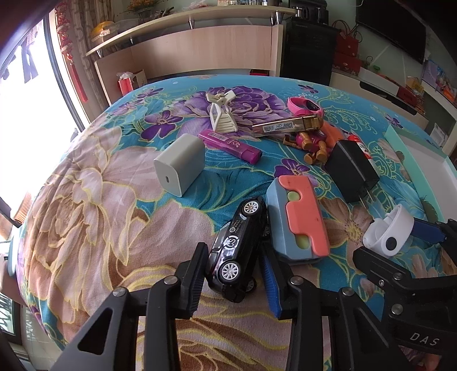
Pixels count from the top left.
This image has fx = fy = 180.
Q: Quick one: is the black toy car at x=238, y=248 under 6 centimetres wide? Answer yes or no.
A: Yes
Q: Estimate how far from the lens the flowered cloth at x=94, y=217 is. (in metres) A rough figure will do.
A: ~0.14 metres
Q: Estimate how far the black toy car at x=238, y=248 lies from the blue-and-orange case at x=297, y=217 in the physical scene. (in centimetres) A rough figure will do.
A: ~5 centimetres
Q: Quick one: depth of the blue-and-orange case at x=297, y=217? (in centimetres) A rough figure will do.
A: ~12 centimetres
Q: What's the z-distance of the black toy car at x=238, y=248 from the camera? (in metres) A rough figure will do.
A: ~0.10 metres
